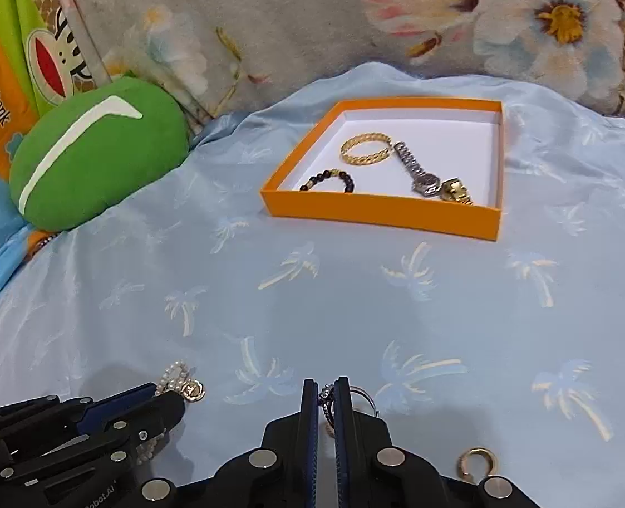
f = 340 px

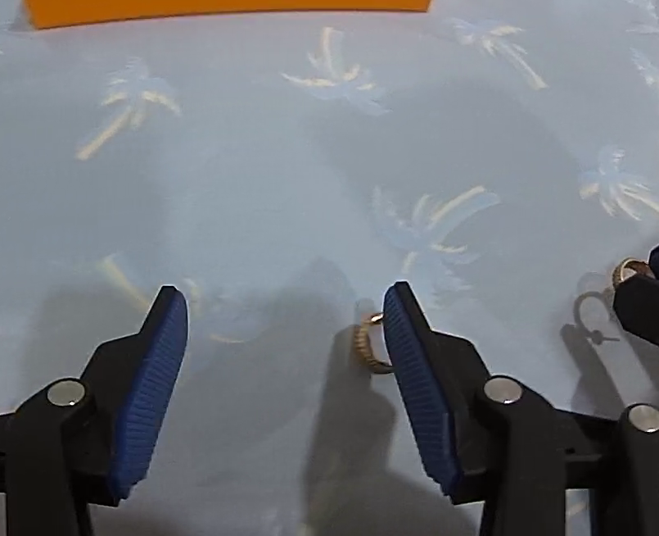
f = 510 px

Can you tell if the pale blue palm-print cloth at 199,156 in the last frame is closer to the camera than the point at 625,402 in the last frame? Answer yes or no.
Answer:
no
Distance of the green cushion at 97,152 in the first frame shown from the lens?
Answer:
Maybe 0.473 m.
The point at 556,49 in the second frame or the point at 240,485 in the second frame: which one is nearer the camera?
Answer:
It's the point at 240,485 in the second frame.
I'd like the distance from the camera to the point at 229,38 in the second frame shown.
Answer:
Its depth is about 0.202 m.
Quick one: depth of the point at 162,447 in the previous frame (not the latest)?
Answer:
The camera is 0.157 m from the point at 162,447 in the previous frame (not the latest).
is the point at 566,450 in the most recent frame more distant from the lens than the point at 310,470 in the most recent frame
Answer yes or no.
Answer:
no
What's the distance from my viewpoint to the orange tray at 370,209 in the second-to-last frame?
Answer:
That's 0.269 m.
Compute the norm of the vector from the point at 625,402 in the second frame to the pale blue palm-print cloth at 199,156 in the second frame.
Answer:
Around 0.166 m.
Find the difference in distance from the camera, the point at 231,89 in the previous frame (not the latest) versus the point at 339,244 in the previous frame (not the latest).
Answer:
Something like 0.270 m.
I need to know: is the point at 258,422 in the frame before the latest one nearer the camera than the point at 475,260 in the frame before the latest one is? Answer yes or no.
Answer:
yes
